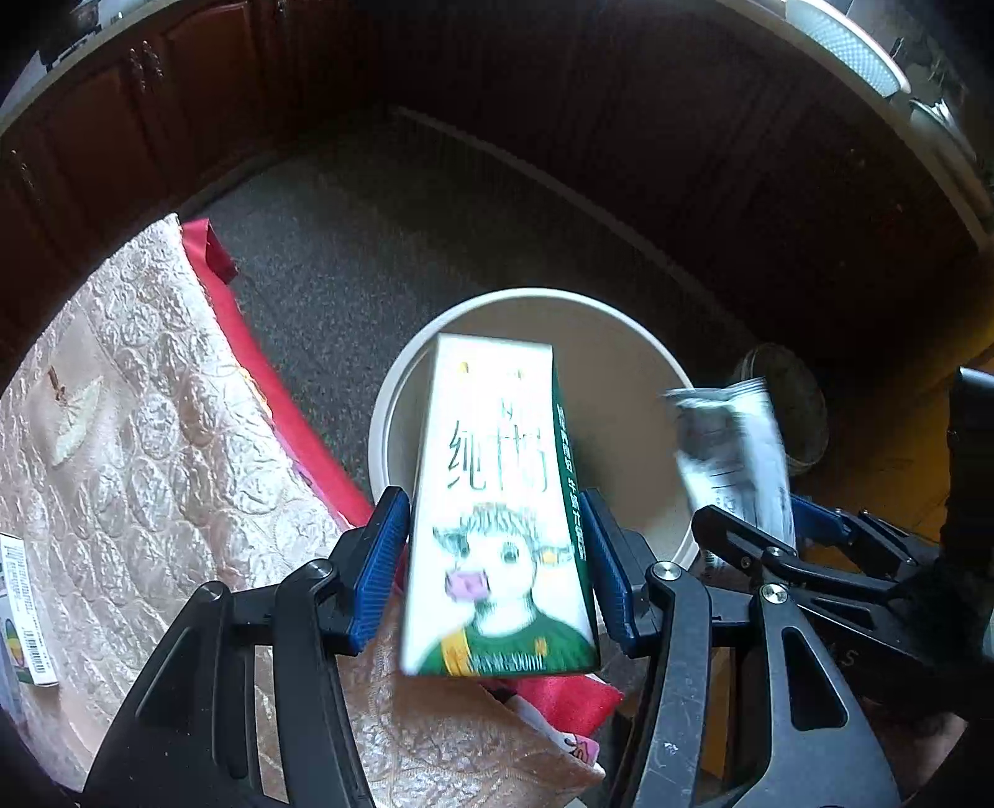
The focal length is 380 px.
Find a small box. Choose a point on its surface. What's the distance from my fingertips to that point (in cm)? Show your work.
Where the fingertips would meet: pixel (491, 506), depth ~ 13.1 cm
Small box: pixel (498, 587), depth ~ 8.8 cm
Forward = object depth - fingertip depth = 8.8 - 13.1 = -4.3 cm
Right of the fingertips ~ 0.2 cm
Down from the fingertips ~ 1.0 cm
Straight-line distance = sqrt(forward**2 + right**2 + down**2) = sqrt((-4.3)**2 + 0.2**2 + 1.0**2) = 4.4 cm
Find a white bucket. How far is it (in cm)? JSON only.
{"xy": [615, 371], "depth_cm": 35.4}
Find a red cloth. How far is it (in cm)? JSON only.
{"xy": [243, 343], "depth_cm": 20.0}
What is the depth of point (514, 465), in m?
0.111
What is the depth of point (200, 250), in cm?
24.7
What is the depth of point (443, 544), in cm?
9.5
